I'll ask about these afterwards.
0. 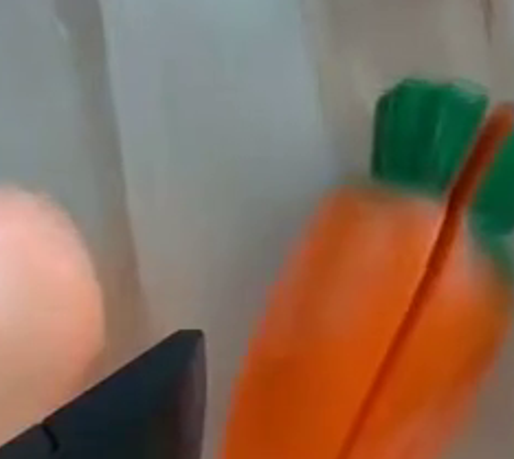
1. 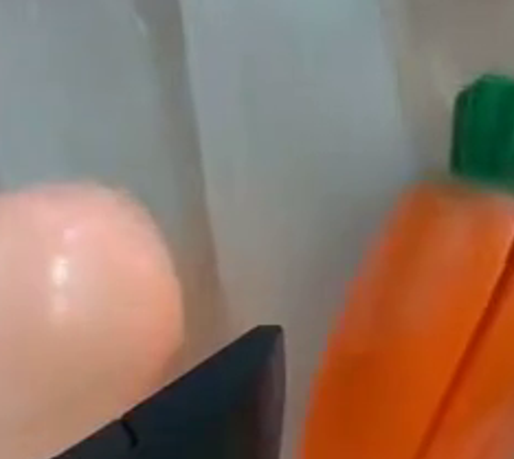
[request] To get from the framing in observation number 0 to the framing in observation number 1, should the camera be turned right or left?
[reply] left
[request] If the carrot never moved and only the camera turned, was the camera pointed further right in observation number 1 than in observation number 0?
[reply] no
